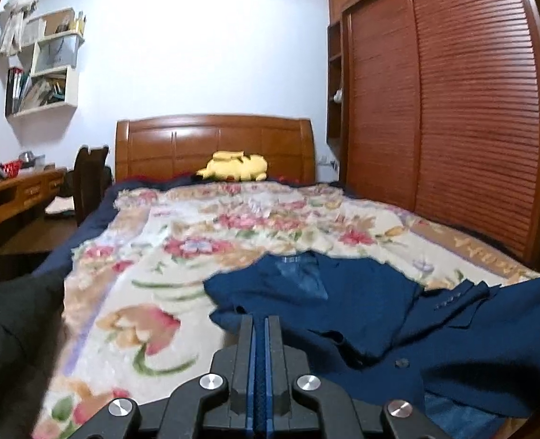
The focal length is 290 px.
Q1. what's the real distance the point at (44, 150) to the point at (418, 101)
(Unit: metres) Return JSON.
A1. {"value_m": 2.30}

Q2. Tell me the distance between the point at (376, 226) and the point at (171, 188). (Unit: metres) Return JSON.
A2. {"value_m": 1.14}

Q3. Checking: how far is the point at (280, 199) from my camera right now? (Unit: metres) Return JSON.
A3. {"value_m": 1.47}

